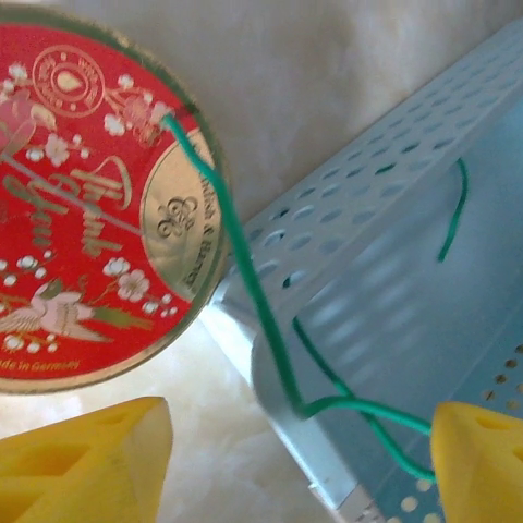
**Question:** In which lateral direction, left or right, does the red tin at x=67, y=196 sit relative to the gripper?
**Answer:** left

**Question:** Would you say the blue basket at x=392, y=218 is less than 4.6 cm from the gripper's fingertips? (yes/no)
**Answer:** no

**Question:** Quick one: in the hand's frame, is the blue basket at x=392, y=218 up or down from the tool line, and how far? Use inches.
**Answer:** up by 1.2

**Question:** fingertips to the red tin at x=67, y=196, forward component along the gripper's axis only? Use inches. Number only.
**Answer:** 1.5

